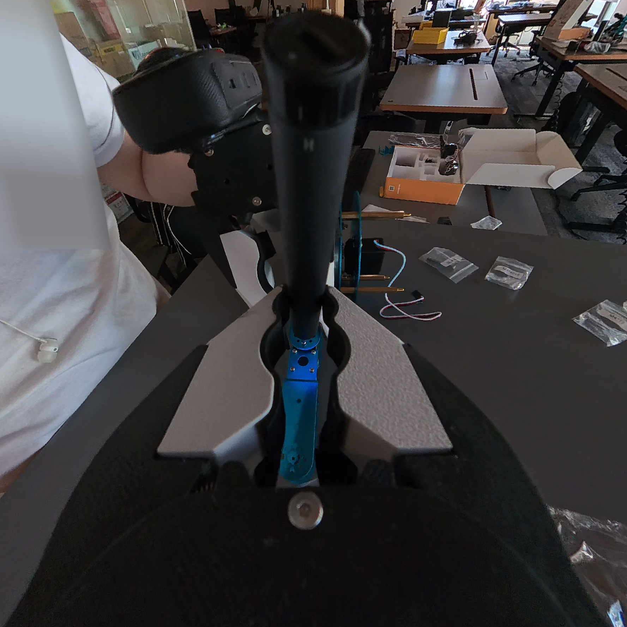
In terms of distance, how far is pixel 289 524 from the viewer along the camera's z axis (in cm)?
4.9

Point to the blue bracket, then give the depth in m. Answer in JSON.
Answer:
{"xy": [300, 403], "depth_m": 0.199}

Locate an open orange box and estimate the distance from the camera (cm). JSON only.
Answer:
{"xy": [426, 179], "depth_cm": 114.8}

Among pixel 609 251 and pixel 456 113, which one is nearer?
pixel 609 251

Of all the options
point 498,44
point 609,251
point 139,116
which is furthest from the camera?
point 498,44

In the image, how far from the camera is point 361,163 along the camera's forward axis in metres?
1.36

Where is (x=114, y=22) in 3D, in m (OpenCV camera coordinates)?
(-1.550, -2.268, 2.193)

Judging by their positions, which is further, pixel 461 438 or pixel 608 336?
pixel 608 336

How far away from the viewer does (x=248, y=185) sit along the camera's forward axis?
7.35 inches

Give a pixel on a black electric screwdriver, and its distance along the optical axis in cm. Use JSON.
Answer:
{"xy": [311, 179], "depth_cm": 6.3}

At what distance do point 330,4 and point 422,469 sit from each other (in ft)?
11.62

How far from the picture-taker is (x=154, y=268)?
1078 millimetres

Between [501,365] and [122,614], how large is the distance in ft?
1.04

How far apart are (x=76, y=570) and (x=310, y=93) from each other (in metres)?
0.09

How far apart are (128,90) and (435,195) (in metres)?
1.21

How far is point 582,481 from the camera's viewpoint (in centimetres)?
21.2

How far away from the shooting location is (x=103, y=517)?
0.172ft

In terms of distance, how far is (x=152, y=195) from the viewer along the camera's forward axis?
1.226 feet

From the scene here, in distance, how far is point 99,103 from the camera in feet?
0.93

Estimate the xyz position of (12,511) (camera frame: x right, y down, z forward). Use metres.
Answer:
(-0.229, 0.151, 0.214)
